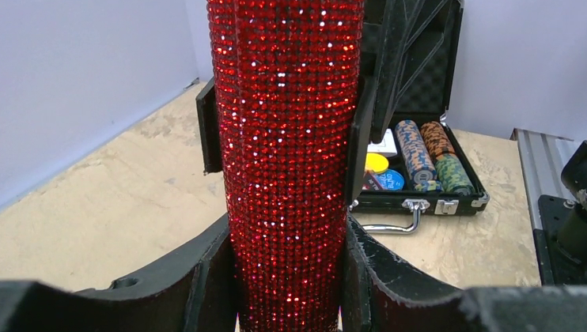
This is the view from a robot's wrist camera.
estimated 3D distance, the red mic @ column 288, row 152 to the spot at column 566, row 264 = 18 in
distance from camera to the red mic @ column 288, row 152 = 3 in
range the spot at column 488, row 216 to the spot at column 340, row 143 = 18 in
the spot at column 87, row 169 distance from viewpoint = 22 in
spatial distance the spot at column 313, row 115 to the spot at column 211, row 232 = 2 in
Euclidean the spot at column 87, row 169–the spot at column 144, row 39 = 11 in
